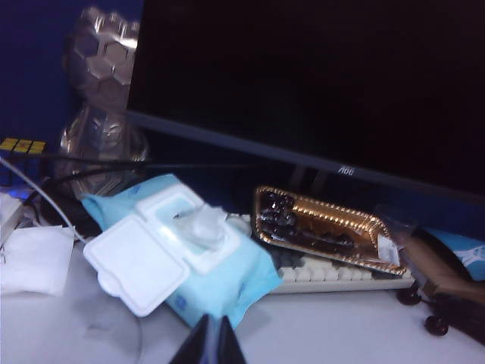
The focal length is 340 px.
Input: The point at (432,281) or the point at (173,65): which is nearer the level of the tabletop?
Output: the point at (432,281)
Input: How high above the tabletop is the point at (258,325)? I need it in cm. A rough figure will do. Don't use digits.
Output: zero centimetres
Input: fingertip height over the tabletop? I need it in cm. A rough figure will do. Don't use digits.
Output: twenty-four centimetres
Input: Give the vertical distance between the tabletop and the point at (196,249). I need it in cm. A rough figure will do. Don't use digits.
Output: eight centimetres
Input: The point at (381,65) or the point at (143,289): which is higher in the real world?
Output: the point at (381,65)
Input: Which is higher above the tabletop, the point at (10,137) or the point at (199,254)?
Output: the point at (199,254)
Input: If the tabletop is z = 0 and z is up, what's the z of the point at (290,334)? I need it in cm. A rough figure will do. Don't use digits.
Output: zero centimetres
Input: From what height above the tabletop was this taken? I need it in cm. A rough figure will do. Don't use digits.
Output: thirty-one centimetres
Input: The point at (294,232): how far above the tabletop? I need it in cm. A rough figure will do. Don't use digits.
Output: seven centimetres
